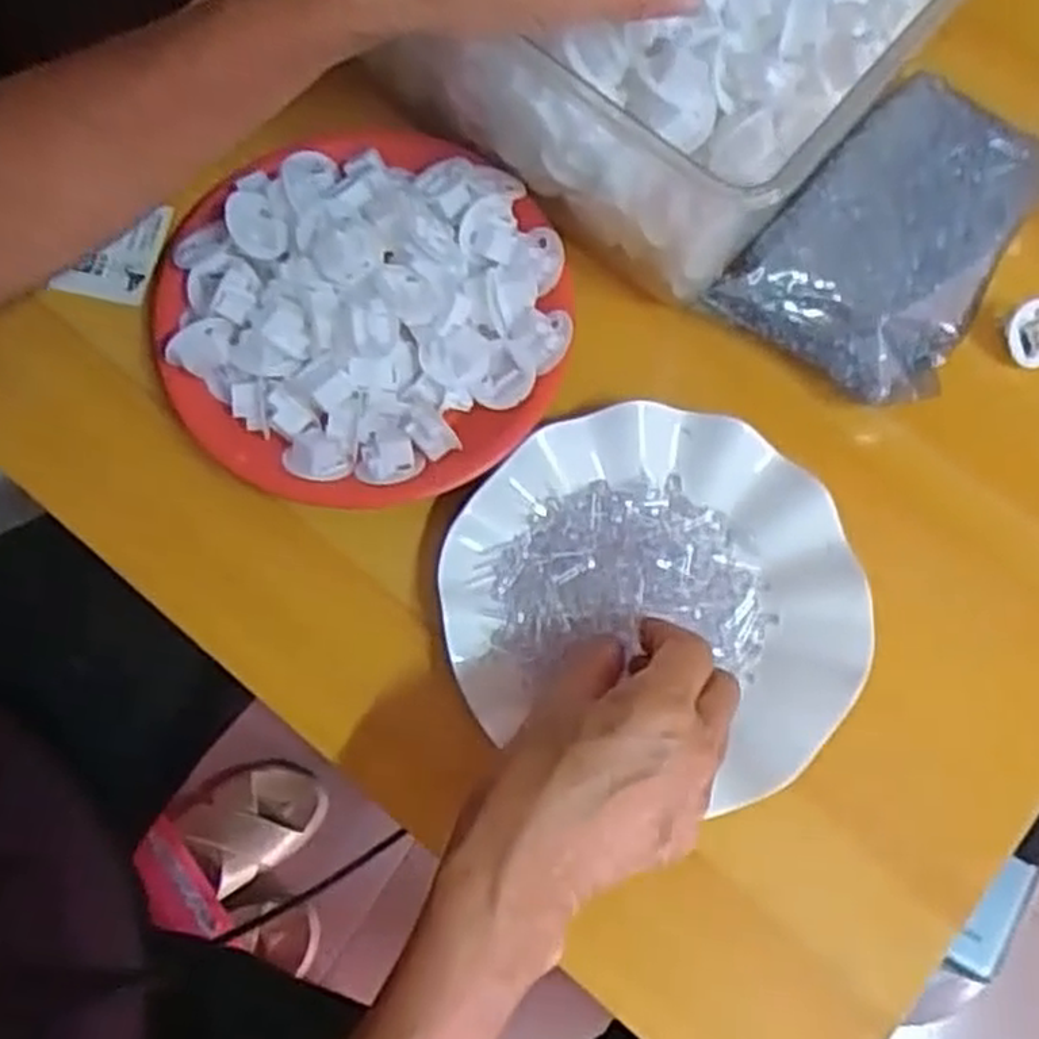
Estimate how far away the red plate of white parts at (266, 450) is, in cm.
45.6
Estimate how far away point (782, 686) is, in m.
0.428
